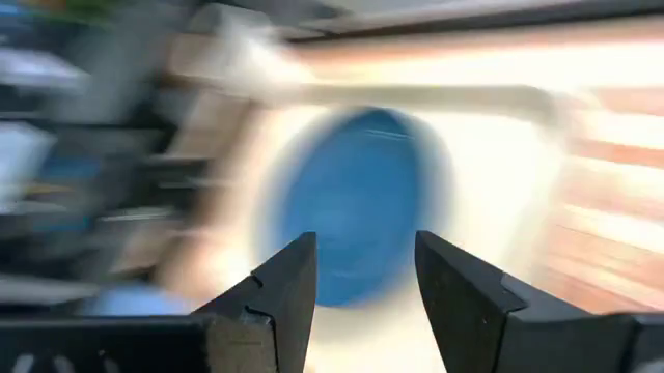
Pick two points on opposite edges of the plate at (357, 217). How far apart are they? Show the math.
True span ≈ 24.1 cm
Edges: (320, 305), (383, 111)
Span in pixels = √((383 − 320)² + (305 − 111)²) = 204 px
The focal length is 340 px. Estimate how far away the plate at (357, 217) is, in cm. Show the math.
Distance from the camera = focal length × true span ÷ span in pixels = 340 × 24.1 ÷ 204 = 40.2 cm
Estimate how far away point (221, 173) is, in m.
0.58
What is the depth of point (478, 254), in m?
0.30
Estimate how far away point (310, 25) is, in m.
0.54
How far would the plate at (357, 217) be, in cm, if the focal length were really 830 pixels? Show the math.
Distance from the camera = focal length × true span ÷ span in pixels = 830 × 24.1 ÷ 204 = 98.1 cm
